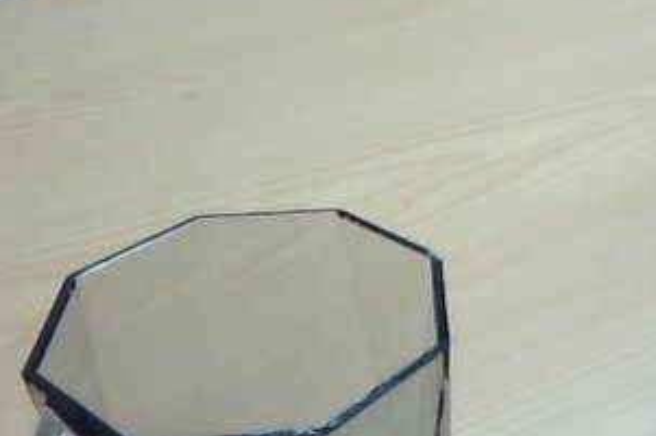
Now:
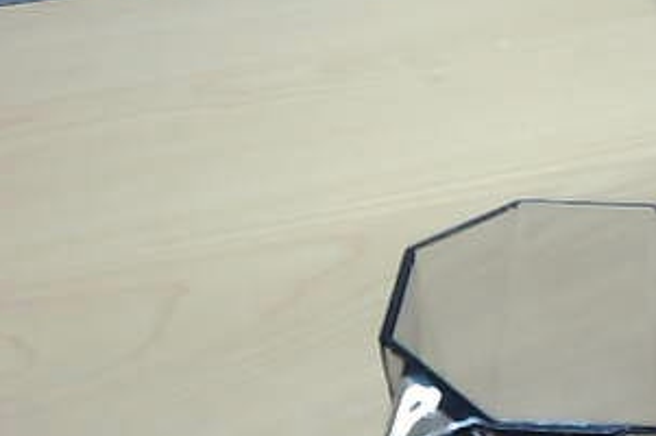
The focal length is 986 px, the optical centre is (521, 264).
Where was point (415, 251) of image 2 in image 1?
[76, 278]
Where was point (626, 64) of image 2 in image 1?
[386, 68]
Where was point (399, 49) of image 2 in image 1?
[149, 67]
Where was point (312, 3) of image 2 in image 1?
[55, 24]
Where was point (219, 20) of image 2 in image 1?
out of view
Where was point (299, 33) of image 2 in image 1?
[39, 57]
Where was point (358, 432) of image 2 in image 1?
out of view
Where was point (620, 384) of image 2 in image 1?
[332, 389]
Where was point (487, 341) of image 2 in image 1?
[182, 362]
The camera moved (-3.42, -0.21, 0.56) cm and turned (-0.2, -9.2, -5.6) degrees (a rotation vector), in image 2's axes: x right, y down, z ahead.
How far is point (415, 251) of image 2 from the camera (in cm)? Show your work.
In image 1: (76, 278)
Lens distortion: small
With the camera's turn undone = (76, 278) rotated by (0.2, 9.2, 5.6) degrees = (256, 240)
Disparity in x = 256 - 415 = -159 px
Pixels from centre = 256 - 521 = -265 px
Depth = (focal length × move right - pixels from centre × move ahead) / disparity = (986 × (-3.42) - (-265) × 0.56) / (-159) = (-3372.12 - (-148.4)) / (-159) = -3223.72 / (-159) = 20.3 cm
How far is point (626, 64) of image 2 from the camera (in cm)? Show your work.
In image 1: (386, 68)
Lens distortion: small
With the camera's turn undone = (386, 68) rotated by (0.2, 9.2, 5.6) degrees = (565, 61)
Disparity in x = 565 - 626 = -61 px
Pixels from centre = 565 - 521 = 44 px
Depth = (focal length × move right - pixels from centre × move ahead) / disparity = (986 × (-3.42) - 44 × 0.56) / (-61) = (-3372.12 - 24.64) / (-61) = -3396.76 / (-61) = 55.7 cm
